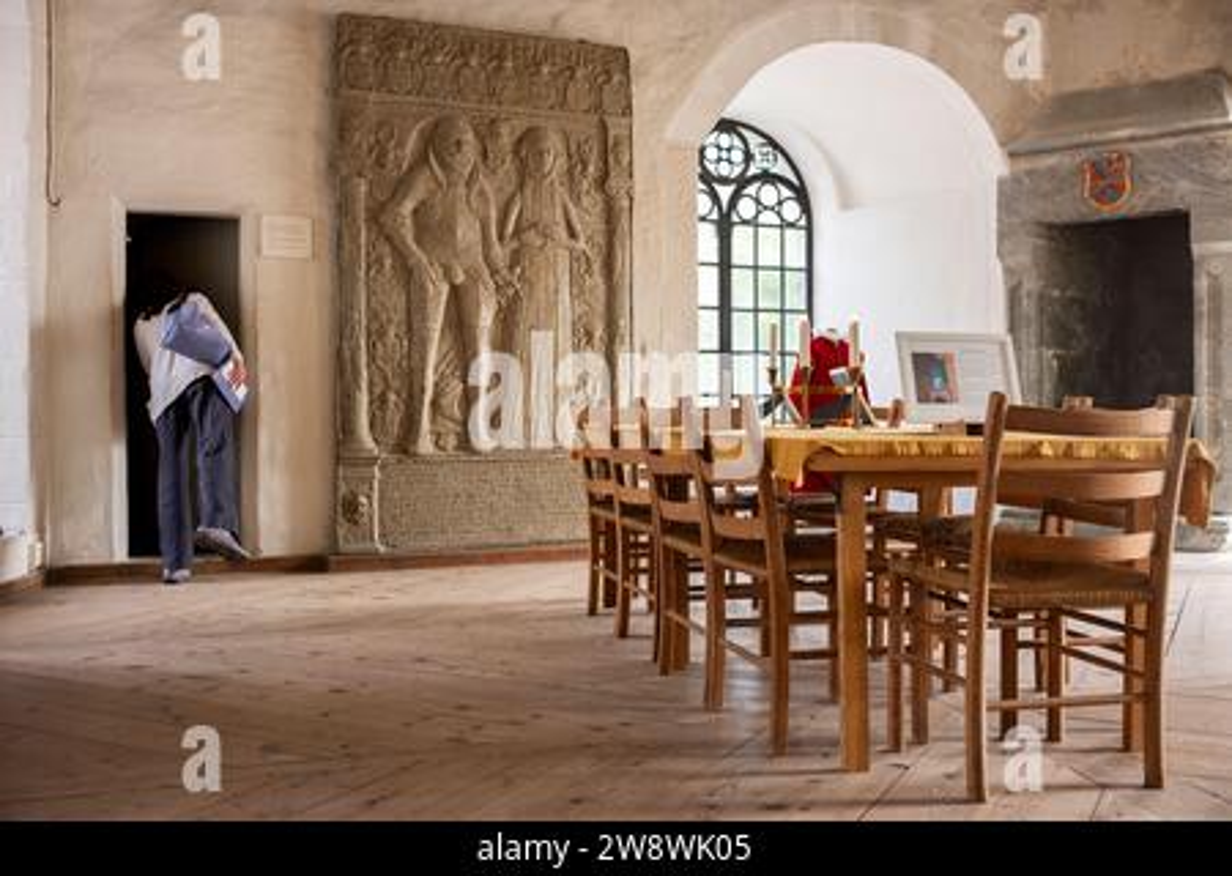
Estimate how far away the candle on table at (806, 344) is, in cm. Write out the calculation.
Endpoints: (806, 316), (806, 366)
Actual span: about 17.1 cm
Span in pixels = 366 - 316 = 50 px
Focal length: about 1360 px
Distance from the camera = focal length * actual span / span in pixels = 1360 * 17.1 / 50 = 465.1 cm
